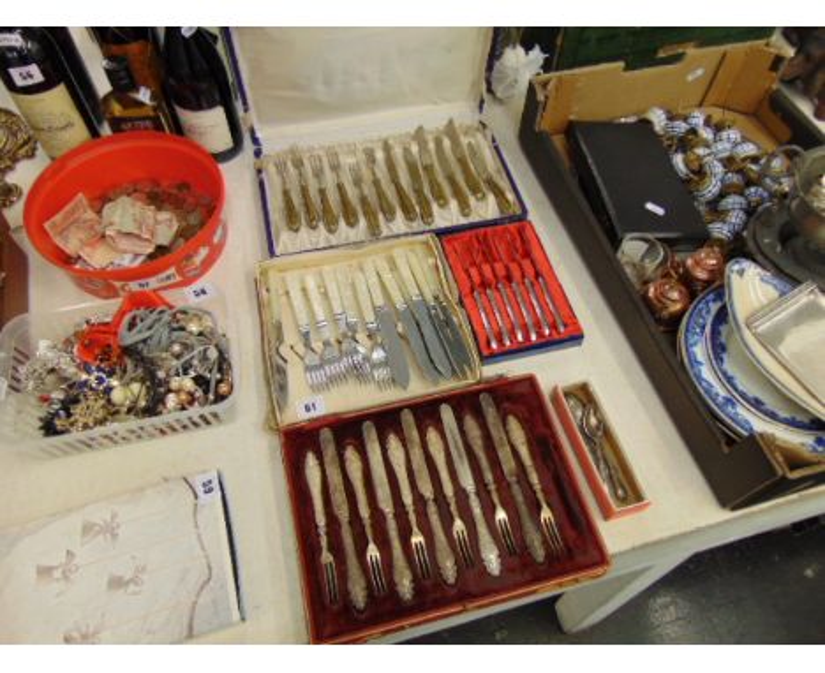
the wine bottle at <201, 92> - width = 77 mm
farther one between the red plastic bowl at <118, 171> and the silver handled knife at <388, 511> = the red plastic bowl
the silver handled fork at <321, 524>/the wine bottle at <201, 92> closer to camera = the silver handled fork
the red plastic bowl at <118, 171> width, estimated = 246 mm
